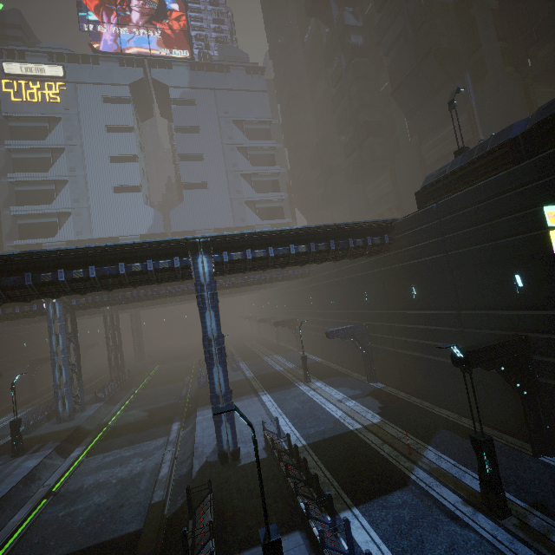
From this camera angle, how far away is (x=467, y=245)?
13852 mm

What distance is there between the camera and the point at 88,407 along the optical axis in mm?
29312

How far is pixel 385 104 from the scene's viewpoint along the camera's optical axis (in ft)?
128

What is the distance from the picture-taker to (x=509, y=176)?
11.6 meters

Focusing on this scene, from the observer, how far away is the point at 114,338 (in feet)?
132

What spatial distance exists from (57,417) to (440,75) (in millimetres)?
49115

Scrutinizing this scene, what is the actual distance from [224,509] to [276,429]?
21.4 ft

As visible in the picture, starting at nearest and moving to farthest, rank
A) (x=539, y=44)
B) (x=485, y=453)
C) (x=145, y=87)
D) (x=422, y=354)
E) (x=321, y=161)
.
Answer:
(x=485, y=453) → (x=422, y=354) → (x=539, y=44) → (x=321, y=161) → (x=145, y=87)

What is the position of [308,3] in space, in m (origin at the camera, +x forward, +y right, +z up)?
(44.81, 4.97, 44.18)

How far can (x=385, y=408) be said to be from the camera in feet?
59.0

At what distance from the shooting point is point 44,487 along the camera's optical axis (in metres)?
15.8

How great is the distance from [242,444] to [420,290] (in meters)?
14.3

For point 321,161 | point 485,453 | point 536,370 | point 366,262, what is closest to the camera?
point 485,453

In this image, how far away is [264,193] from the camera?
5950cm

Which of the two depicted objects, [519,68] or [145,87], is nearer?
[519,68]

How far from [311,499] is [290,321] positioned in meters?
29.8

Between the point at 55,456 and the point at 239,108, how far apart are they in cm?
6441

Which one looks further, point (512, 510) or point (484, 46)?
point (484, 46)

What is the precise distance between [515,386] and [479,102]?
27.9 metres

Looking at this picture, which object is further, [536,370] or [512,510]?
[536,370]

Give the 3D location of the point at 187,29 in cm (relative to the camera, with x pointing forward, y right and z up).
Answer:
(5931, -1918, 5310)

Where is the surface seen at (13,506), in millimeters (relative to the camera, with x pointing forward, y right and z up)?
(14961, -14236, -12366)

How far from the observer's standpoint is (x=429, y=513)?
9562 millimetres
